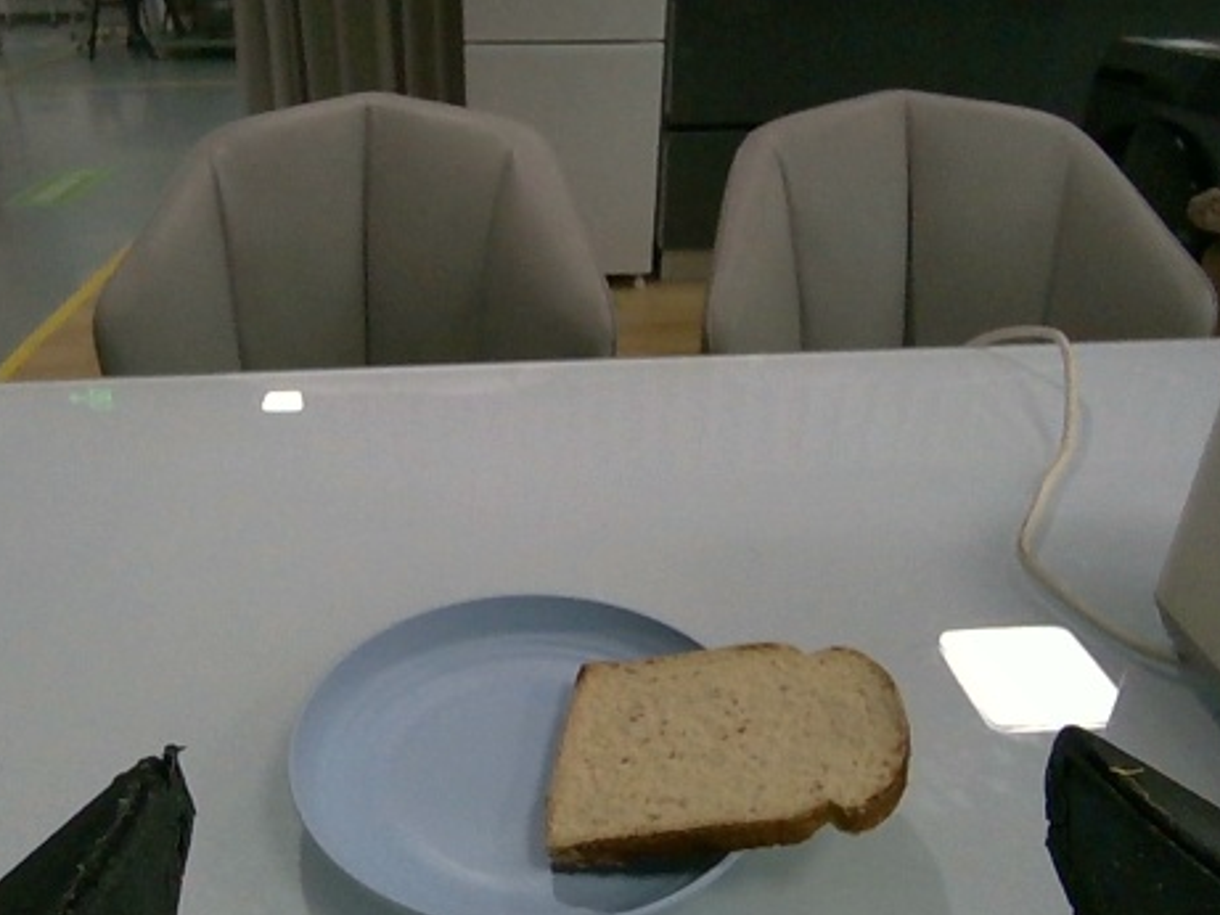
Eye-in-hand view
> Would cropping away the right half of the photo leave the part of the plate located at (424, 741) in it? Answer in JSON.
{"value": "yes"}
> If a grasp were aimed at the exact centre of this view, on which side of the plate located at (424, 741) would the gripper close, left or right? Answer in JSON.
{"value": "right"}
